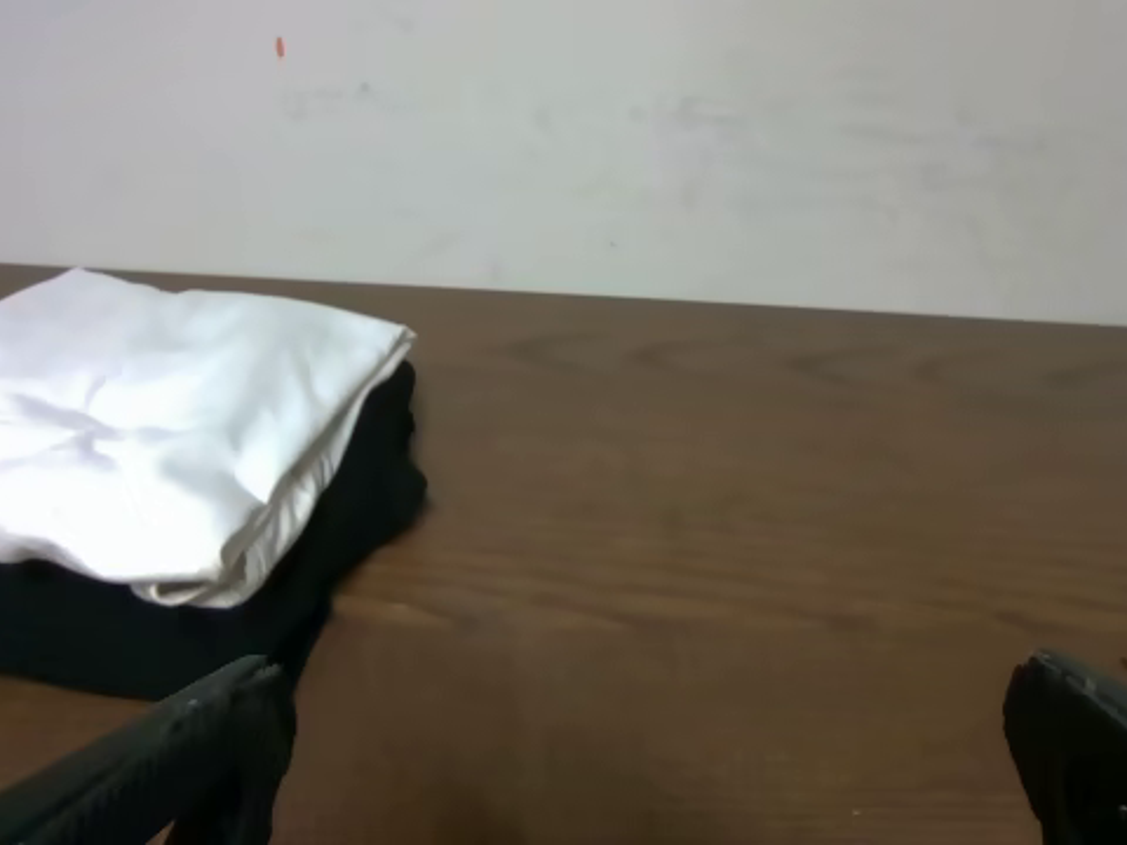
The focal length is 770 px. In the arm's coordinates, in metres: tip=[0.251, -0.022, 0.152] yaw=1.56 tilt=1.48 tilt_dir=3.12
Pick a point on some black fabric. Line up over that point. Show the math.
Black fabric: pixel (29, 620)
Going straight down, the gripper lands: below the image
Error right in the image ≈ -0.208 m
Error up in the image ≈ 0.127 m
Image right, in the arm's axes = (cos(yaw), sin(yaw)) = (cos(1.56), sin(1.56)) = (0.011, 1.000)
Image up, in the arm's axes = (-sin(yaw), cos(yaw)) = (-1.000, 0.011)
Move = error right × image right + error up × image up = -0.208 × (0.011, 1.000) + 0.127 × (-1.000, 0.011) = (-0.129, -0.207) m
Goal = tip + move = (0.251, -0.022) + (-0.129, -0.207) = (0.122, -0.229) m
Distance to move = √((-0.129)² + (-0.207)²) = 0.244 m
Lined up before the move (within 0.02 m)? 0.244 ≥ 0.02, so no
